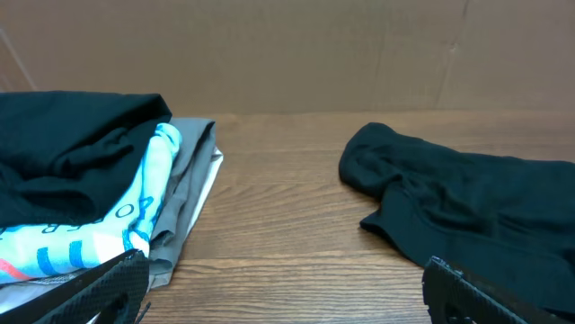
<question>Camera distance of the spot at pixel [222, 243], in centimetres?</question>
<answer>31.7 centimetres</answer>
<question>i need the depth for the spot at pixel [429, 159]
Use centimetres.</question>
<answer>42.6 centimetres</answer>
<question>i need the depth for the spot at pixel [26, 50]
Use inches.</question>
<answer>20.3 inches</answer>
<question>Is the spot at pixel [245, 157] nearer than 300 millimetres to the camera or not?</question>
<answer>nope</answer>
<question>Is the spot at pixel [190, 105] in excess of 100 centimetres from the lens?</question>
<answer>nope</answer>
